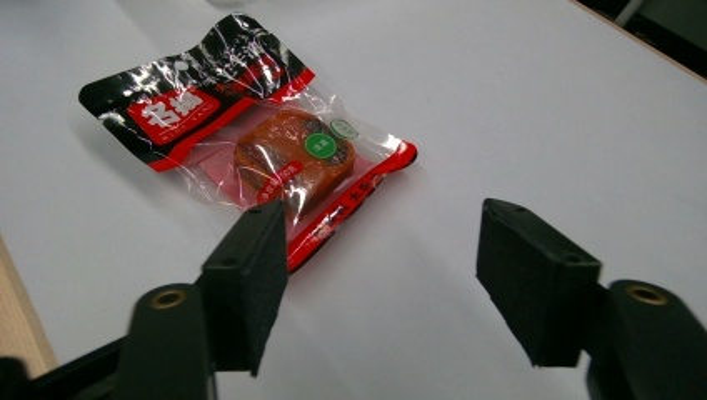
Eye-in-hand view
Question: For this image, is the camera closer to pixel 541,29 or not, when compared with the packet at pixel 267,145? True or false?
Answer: False.

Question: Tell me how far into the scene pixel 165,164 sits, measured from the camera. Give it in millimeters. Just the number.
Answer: 200

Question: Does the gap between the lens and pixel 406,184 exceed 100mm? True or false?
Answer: True.

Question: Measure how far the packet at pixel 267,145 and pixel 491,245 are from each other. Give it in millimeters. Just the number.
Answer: 143

